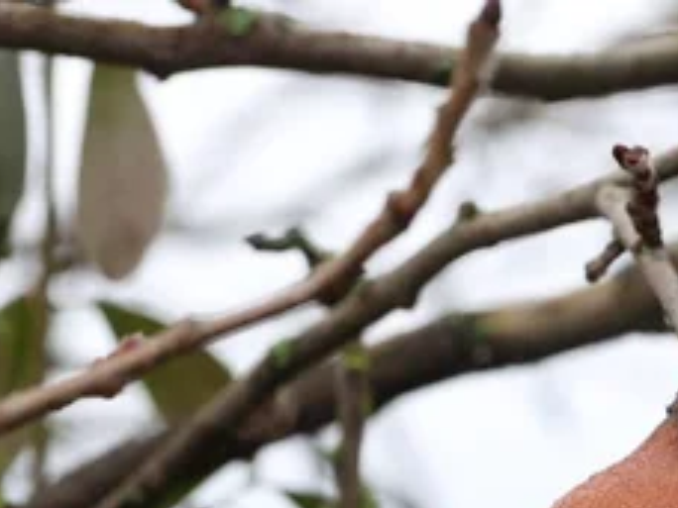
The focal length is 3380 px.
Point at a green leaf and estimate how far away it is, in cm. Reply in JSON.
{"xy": [120, 173], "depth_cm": 69.2}
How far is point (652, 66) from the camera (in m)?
0.66
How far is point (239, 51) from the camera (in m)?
0.61
